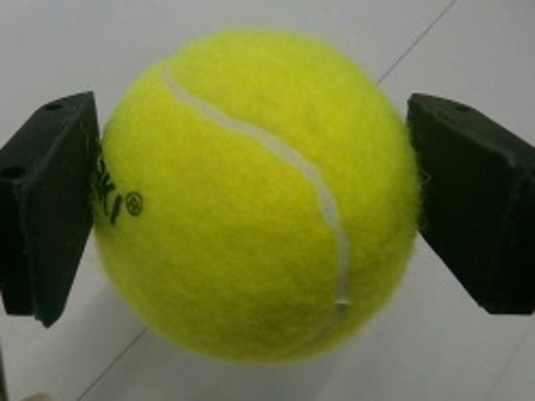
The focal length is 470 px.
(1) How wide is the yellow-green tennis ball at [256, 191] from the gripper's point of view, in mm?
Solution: Approx. 65 mm.
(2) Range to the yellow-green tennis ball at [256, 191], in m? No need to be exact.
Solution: Approx. 0.08 m.
